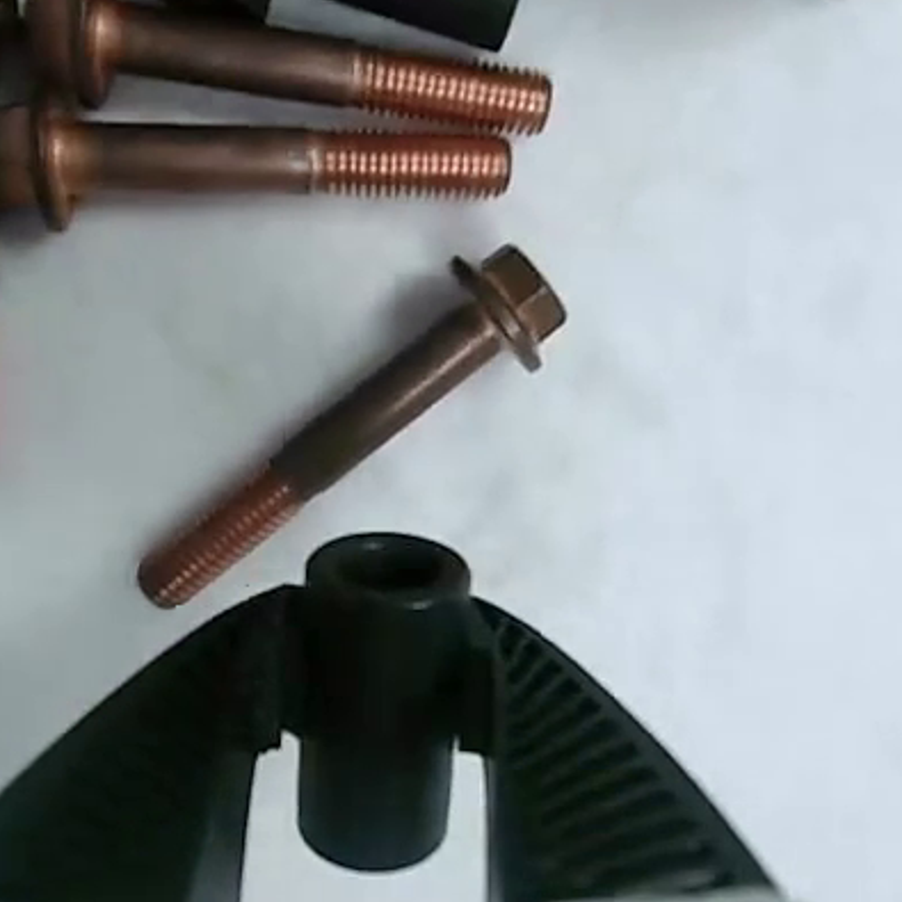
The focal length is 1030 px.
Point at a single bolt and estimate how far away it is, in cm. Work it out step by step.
Location: (352, 419)
Edge pixels: (223, 574), (537, 272)
Size in the image = sqrt((537 - 223)^2 + (574 - 272)^2) = 436 px
Real size ≈ 6.9 cm
Depth = focal length * real size / size in the image = 1030 * 6.9 / 436 = 16.3 cm
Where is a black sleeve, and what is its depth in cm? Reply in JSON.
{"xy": [377, 763], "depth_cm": 12.3}
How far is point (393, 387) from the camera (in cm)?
15.9
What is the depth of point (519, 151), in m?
0.166
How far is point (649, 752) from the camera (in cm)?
10.2
